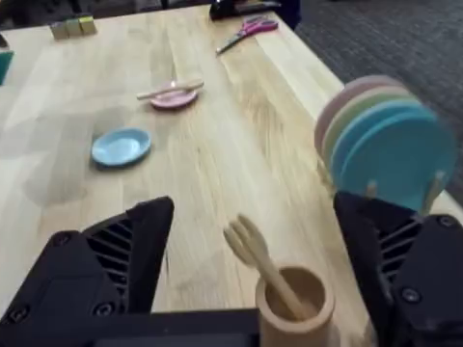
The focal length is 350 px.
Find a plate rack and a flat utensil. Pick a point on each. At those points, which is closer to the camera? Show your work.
Plate rack: at (383, 145), depth ~ 30.7 cm
Flat utensil: at (170, 88), depth ~ 57.8 cm
Depths: 30.7 < 57.8
Answer: plate rack
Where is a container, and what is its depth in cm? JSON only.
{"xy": [295, 333], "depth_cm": 23.8}
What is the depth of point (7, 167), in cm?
47.2
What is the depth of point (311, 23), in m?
3.121
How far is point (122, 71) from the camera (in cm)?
67.0
